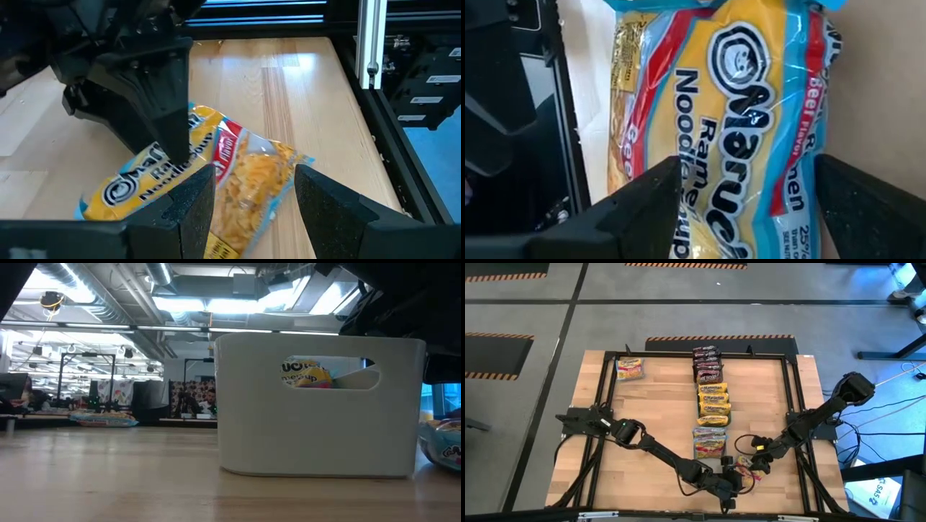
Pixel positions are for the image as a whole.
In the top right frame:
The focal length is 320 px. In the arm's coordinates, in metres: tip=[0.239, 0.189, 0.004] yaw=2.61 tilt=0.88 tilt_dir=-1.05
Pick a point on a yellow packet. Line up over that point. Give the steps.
Yellow packet: at (745, 107)
Where the gripper would land: (756, 170)
Offset right in the image: about 0.011 m, ignoring height (the point only appears left of the landing spot because of the viewpoint)
Offset up in the image: about 0.020 m
Image right, in the arm's axes = (cos(yaw), sin(yaw)) = (cos(2.61), sin(2.61)) = (-0.862, 0.507)
Image up, in the arm's axes = (-sin(yaw), cos(yaw)) = (-0.507, -0.862)
Move = offset right * image right + offset up * image up = 0.011 * (-0.862, 0.507) + 0.020 * (-0.507, -0.862) = (-0.020, -0.012) m
Target = tip + move = (0.239, 0.189) + (-0.020, -0.012) = (0.219, 0.177) m
Distance to move = sqrt((-0.020)^2 + (-0.012)^2) = 0.023 m
Lined up before the move (within 0.02 m)? 0.023 >= 0.02, so no
